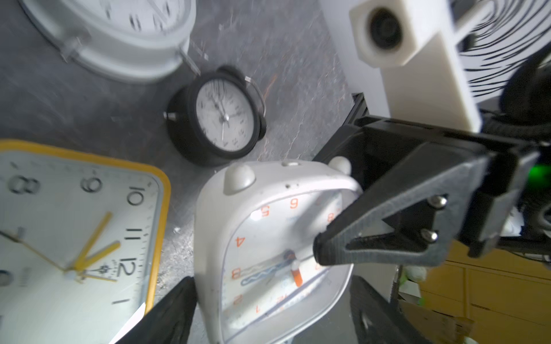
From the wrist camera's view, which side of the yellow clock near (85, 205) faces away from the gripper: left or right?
left
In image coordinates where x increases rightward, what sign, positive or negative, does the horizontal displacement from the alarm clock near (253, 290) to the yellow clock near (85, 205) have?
negative
